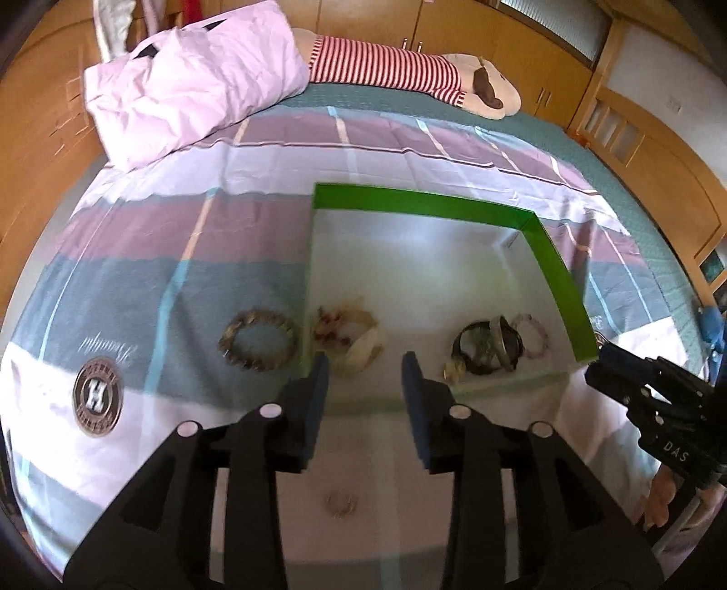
<question>What's the distance from my viewpoint to point <164, 217> (inches)?</question>
<answer>Roughly 11.9 inches</answer>
<question>What's the distance from my viewpoint to point <356, 462> (inches)?</question>
<answer>Roughly 7.6 inches</answer>
<question>What's the distance from my viewpoint to point <196, 157> (inches)?</question>
<answer>Roughly 15.3 inches</answer>
<question>What's the distance from my viewpoint to point <248, 156> (inches)?</question>
<answer>Roughly 16.0 inches</answer>
<question>What's the distance from my viewpoint to point <469, 312> (inches)?</question>
<answer>Roughly 11.5 inches</answer>
